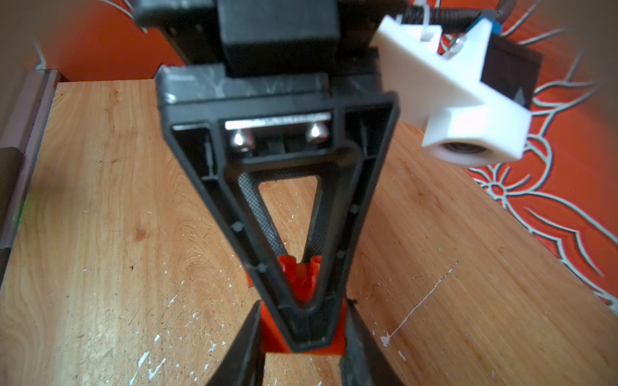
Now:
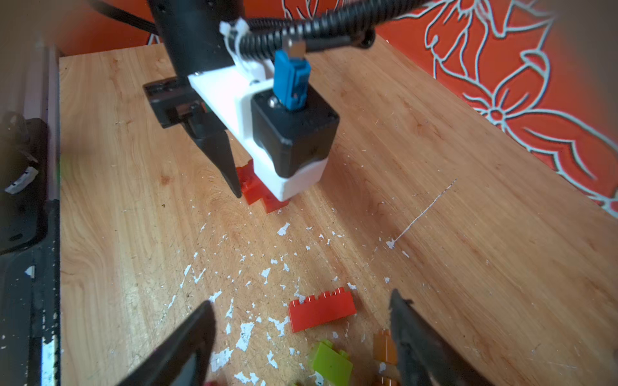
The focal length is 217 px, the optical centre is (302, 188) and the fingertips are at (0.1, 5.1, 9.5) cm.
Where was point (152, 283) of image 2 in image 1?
[95, 377]
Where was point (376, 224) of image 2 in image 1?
[370, 312]
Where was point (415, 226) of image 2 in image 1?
[413, 319]
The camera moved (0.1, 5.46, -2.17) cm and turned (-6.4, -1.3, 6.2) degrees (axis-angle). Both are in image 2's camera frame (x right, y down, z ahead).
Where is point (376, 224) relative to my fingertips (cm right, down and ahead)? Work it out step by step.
Match in image 1: (370, 312)
Lens distortion: small, but non-square pixels can throw off triangulation
Estimated depth ≈ 29.7 cm
Right of the camera ≈ 10.1 cm
Down from the camera ≈ 4.6 cm
From the fingertips = (right, down, depth) - fingertips = (10.1, 4.6, 29.7) - (0.1, 5.1, 9.5) = (10.0, -0.5, 20.2) cm
Would the fingertips close on that exact spot? no
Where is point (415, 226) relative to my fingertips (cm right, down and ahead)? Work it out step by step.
Match in image 1: (413, 319)
Lens distortion: small, but non-square pixels can throw off triangulation
Estimated depth ≈ 30.1 cm
Right of the camera ≈ 15.7 cm
Down from the camera ≈ 5.0 cm
From the fingertips = (right, down, depth) - fingertips = (15.7, 5.0, 30.1) - (0.1, 5.1, 9.5) = (15.6, -0.1, 20.6) cm
Would the fingertips close on that exact spot? no
